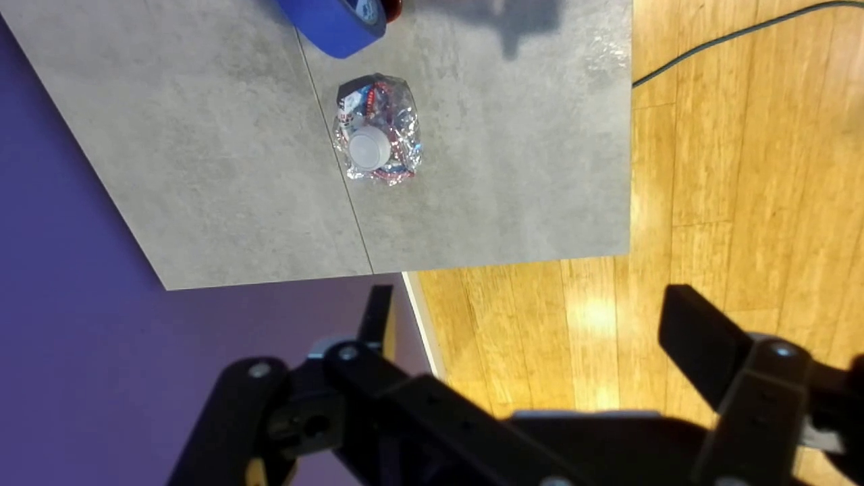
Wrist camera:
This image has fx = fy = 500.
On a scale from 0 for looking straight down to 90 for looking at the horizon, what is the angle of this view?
roughly 34°
